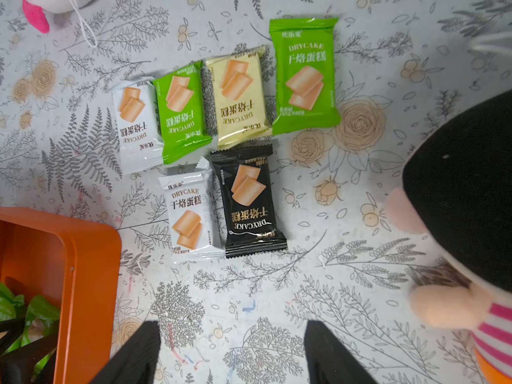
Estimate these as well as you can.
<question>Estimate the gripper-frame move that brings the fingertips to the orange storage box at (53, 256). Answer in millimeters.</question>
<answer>215 millimeters left, 87 millimeters down and 153 millimeters forward</answer>
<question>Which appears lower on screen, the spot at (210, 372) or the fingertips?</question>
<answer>the spot at (210, 372)</answer>
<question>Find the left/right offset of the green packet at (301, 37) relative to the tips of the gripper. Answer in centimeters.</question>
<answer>5 centimeters right</answer>
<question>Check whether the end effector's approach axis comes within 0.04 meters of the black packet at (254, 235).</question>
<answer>yes</answer>
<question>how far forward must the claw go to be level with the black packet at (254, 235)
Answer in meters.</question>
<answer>0.10 meters</answer>
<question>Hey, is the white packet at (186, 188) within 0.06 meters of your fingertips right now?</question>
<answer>no</answer>
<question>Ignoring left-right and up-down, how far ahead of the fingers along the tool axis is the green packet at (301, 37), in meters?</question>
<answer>0.15 meters</answer>
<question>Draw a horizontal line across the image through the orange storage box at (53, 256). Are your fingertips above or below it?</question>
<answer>below</answer>
